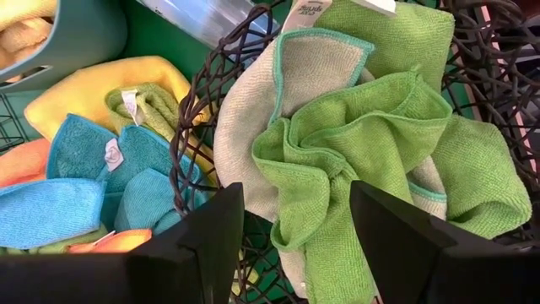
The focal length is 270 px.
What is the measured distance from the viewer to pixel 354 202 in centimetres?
10.2

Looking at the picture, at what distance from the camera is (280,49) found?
0.604 feet

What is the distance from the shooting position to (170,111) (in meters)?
0.294

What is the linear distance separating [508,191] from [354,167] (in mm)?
111

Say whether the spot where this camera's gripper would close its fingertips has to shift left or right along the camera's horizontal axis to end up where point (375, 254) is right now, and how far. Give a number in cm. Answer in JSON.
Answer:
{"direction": "right", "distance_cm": 2.2}

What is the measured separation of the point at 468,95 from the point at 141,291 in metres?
0.320

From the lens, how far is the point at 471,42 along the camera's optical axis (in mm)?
229

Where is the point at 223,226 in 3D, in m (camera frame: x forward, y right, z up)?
(0.075, -0.013, -0.021)

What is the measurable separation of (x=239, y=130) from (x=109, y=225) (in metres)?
0.200

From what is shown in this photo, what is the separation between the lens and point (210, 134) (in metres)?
0.305

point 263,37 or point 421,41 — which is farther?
point 263,37

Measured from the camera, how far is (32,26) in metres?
0.227

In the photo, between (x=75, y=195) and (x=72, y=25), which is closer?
(x=72, y=25)

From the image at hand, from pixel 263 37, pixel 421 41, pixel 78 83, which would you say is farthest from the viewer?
pixel 78 83

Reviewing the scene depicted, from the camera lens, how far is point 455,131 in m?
0.226

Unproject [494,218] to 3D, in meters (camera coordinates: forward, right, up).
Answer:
(0.208, 0.172, -0.051)

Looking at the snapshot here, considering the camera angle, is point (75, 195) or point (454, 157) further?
point (75, 195)

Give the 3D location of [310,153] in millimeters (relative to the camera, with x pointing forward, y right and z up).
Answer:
(209, 31, -1)

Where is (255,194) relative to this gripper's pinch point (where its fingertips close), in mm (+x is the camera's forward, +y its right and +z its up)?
(138, -24, -20)

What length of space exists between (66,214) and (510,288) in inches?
13.06

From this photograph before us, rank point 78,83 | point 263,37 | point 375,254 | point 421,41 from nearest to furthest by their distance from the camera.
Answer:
1. point 375,254
2. point 421,41
3. point 263,37
4. point 78,83

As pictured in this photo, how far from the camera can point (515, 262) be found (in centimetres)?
4.2

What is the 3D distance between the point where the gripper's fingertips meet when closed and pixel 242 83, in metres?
0.125

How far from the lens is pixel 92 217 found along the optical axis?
0.270m

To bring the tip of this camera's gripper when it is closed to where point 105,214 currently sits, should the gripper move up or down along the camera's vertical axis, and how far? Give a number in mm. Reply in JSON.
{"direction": "down", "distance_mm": 53}

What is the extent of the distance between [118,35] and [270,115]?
20.6cm

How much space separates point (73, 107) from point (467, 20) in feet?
1.234
